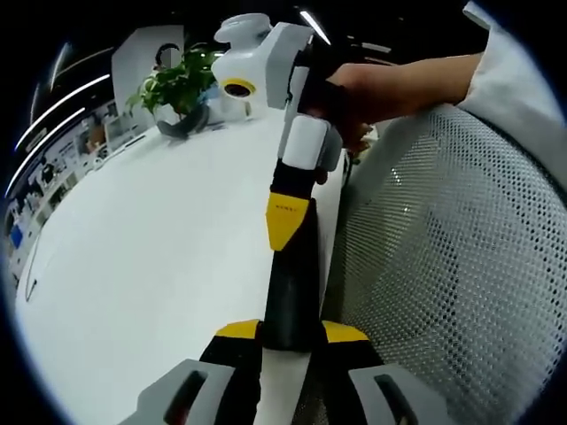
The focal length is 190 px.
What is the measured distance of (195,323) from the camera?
0.118m

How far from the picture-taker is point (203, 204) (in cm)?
21.9

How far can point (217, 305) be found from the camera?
0.430 feet

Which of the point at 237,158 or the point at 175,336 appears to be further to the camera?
the point at 237,158

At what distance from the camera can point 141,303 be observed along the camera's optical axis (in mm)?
122

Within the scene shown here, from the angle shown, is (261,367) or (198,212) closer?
(261,367)

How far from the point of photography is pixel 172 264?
155 millimetres

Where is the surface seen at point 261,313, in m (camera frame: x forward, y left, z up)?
(0.128, 0.023, -0.064)

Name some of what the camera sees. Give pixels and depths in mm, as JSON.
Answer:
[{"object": "black remote control", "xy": [291, 288], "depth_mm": 125}, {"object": "white table", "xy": [151, 266], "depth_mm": 152}]

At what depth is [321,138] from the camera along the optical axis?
0.093 meters

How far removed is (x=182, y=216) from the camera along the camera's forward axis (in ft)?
0.668

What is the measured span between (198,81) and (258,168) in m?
0.465

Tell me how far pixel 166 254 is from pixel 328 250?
16.6 centimetres

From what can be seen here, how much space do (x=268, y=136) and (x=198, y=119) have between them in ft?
0.910

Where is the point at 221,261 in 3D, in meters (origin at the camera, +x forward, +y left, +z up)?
(0.160, 0.066, -0.030)

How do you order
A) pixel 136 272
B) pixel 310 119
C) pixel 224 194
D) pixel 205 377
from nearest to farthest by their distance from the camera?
pixel 205 377 → pixel 310 119 → pixel 136 272 → pixel 224 194

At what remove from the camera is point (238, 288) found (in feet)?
0.467

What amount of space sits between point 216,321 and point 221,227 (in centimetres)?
10.0
